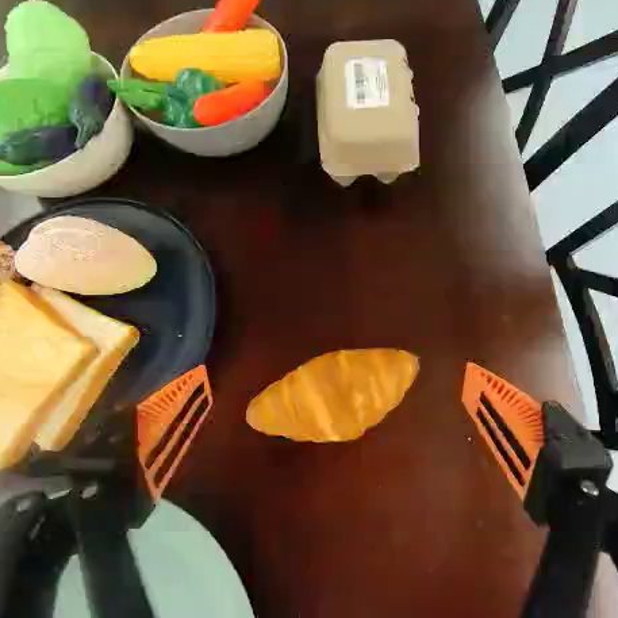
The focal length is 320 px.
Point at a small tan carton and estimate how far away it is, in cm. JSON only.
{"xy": [369, 111], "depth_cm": 28.3}
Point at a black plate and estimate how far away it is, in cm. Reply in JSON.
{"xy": [189, 287], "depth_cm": 29.6}
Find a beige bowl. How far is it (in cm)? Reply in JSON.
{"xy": [244, 133], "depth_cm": 30.4}
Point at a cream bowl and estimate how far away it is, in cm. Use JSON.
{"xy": [95, 165], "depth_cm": 29.9}
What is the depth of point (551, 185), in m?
1.148
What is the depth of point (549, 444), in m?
0.112
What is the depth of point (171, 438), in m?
0.139
